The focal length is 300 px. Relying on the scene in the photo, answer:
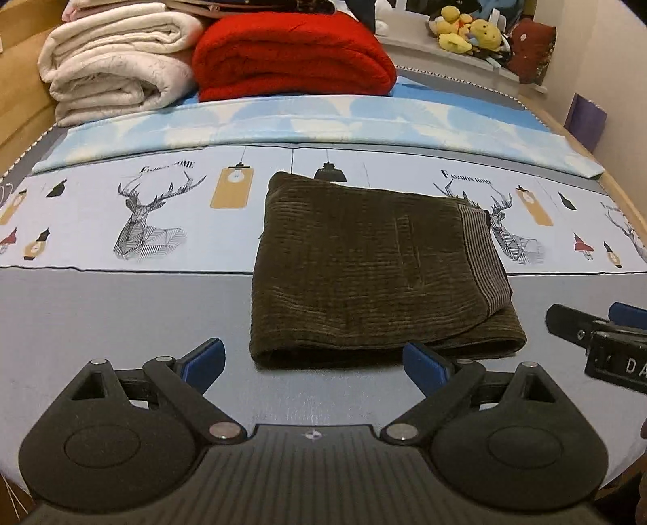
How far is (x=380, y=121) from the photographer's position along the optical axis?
2.206ft

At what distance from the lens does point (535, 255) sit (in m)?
0.432

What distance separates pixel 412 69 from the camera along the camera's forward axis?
3.530ft

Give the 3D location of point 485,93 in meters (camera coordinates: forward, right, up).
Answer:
(1.039, 0.775, 0.815)

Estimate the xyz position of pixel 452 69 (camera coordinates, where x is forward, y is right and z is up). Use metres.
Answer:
(1.057, 0.629, 0.936)

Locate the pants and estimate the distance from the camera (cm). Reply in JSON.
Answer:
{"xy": [376, 275], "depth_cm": 32.0}

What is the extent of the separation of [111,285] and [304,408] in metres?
0.303

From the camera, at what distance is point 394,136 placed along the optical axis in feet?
2.051

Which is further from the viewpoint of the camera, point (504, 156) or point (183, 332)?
point (504, 156)

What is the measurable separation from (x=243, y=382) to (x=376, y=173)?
426 millimetres

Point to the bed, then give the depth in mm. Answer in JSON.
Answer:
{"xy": [121, 315], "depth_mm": 322}

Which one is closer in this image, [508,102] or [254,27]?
[254,27]

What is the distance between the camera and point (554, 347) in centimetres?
32.2

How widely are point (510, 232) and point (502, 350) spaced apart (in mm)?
262

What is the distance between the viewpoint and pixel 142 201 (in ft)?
1.491

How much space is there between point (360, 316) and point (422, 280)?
0.084 metres

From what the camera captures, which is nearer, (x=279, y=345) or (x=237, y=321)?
(x=279, y=345)

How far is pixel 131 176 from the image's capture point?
0.501 metres

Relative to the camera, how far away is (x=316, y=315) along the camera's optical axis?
29.1 centimetres
